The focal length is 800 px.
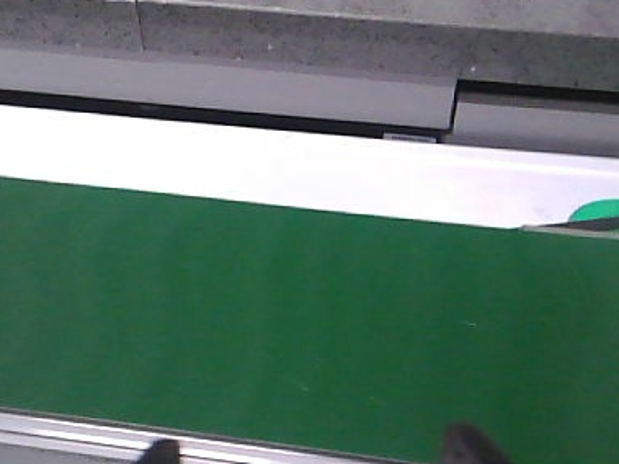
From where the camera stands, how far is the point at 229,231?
1.303 ft

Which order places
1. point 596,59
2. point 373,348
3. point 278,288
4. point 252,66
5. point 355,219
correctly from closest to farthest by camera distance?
point 373,348, point 278,288, point 355,219, point 596,59, point 252,66

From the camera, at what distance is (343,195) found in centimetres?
53.4

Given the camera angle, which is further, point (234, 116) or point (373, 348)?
point (234, 116)

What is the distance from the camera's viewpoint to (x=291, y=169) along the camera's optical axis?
0.555 metres

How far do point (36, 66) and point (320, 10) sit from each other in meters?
0.216

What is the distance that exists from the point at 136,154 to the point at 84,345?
0.249 meters

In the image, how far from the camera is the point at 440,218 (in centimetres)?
51.7

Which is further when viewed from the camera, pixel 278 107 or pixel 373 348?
pixel 278 107

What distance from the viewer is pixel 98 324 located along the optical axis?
34.9 centimetres

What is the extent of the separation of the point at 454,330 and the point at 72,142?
33.8cm

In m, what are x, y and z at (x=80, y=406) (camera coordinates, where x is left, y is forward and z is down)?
(0.090, 0.315, 0.069)

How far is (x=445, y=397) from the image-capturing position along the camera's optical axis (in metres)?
0.322

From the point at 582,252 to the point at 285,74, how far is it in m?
0.263

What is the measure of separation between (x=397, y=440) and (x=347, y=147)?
0.305m

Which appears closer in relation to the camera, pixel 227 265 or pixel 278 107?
pixel 227 265

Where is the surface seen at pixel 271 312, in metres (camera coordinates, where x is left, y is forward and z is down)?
(0.017, 0.356, 0.036)

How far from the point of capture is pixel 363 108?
582 mm

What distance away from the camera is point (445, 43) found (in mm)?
525

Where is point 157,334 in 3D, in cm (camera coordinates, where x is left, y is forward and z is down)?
(6.6, 34.5, 4.4)

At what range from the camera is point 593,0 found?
546mm

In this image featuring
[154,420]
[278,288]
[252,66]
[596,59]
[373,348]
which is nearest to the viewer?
[154,420]

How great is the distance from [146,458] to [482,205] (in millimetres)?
449
